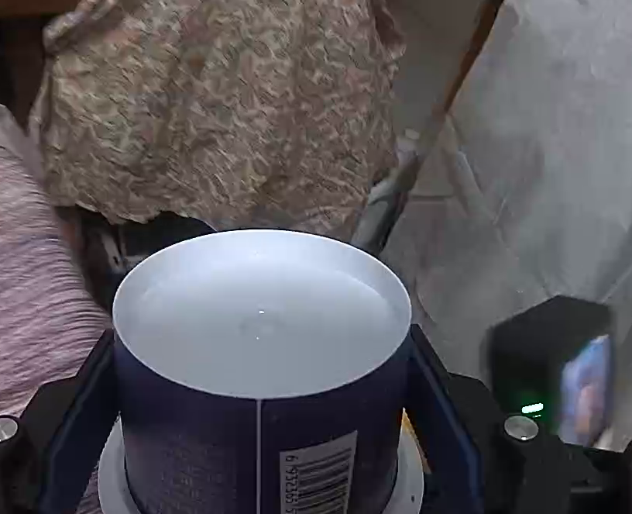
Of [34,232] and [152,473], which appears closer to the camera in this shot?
[152,473]

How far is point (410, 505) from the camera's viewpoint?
110 millimetres

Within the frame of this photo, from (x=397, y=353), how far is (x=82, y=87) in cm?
61.1

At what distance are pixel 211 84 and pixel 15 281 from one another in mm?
494

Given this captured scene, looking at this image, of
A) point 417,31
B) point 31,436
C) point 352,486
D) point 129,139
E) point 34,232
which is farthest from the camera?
point 417,31

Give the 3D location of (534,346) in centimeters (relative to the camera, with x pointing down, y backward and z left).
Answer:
(3.1, -14.7, -7.4)

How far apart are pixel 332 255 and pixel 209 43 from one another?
0.549 m

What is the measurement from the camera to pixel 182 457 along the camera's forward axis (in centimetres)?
8.3

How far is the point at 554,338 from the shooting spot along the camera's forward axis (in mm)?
148

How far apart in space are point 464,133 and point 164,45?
0.400 meters

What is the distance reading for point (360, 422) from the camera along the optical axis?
0.282 feet

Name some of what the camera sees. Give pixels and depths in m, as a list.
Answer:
- upside-down navy cup (256, 435): 0.078 m

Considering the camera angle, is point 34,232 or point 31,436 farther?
point 34,232

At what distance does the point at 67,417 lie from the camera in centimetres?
7.7

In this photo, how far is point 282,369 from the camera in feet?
0.277

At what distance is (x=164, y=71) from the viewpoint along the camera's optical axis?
56.6cm

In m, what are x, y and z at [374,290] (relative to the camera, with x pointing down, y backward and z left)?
(0.008, -0.112, -0.014)

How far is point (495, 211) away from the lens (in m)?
0.526
